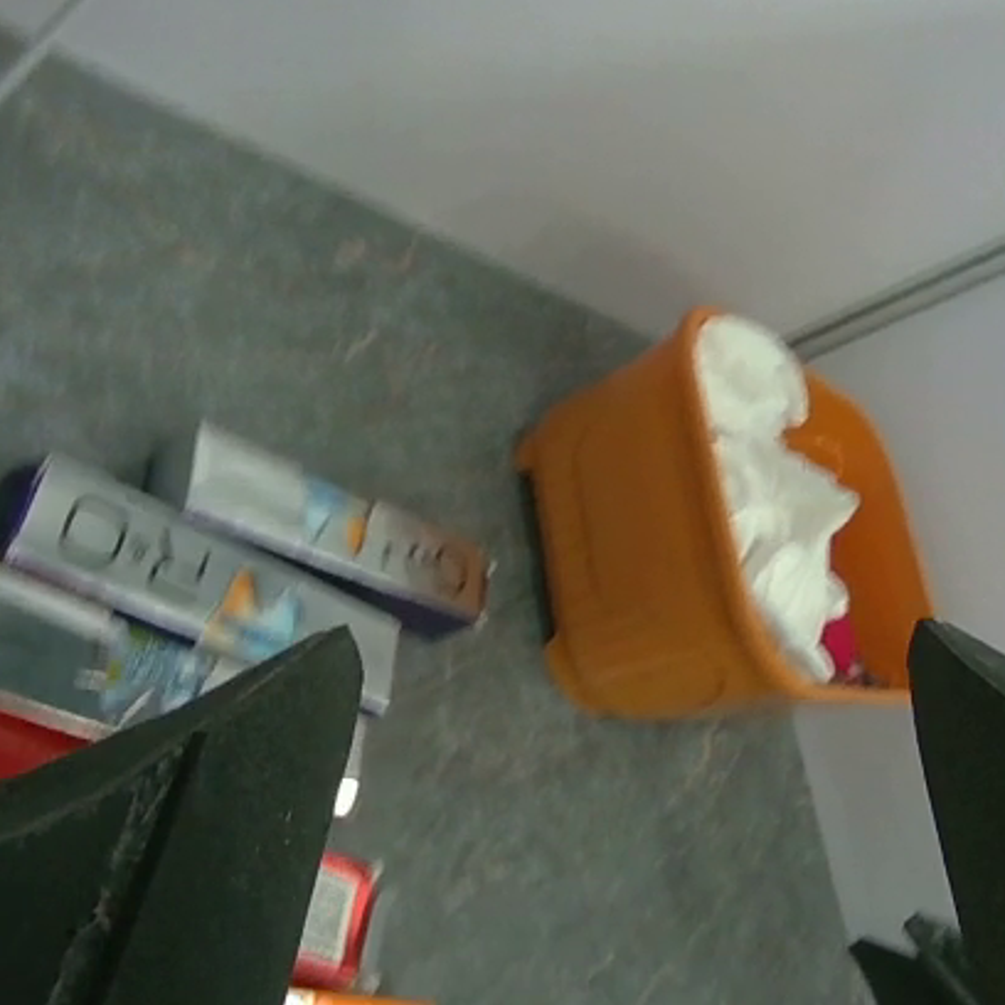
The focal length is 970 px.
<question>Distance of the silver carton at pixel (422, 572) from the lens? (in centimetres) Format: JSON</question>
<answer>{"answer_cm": 53.4}</answer>
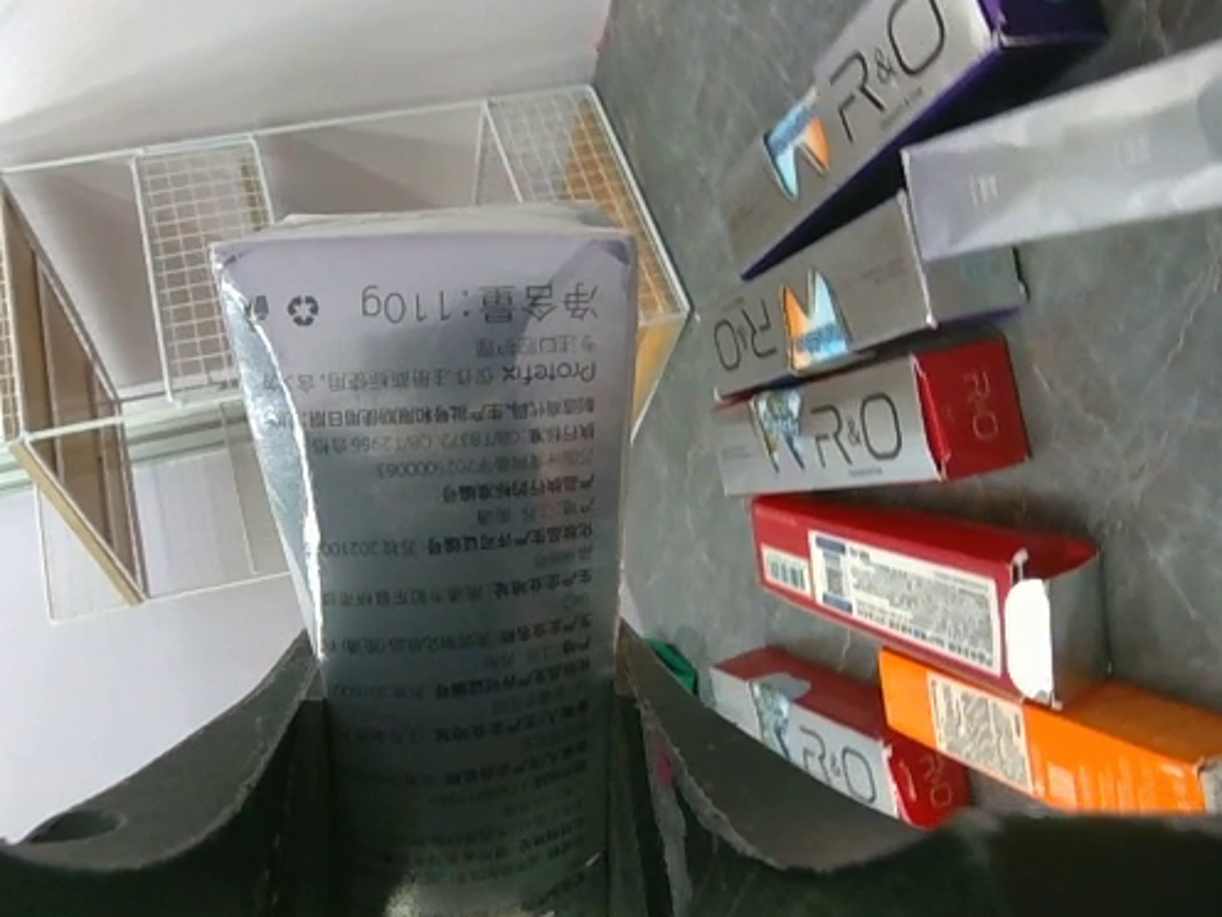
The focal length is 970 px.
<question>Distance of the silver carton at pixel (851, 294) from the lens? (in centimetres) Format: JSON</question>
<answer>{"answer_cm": 38.0}</answer>
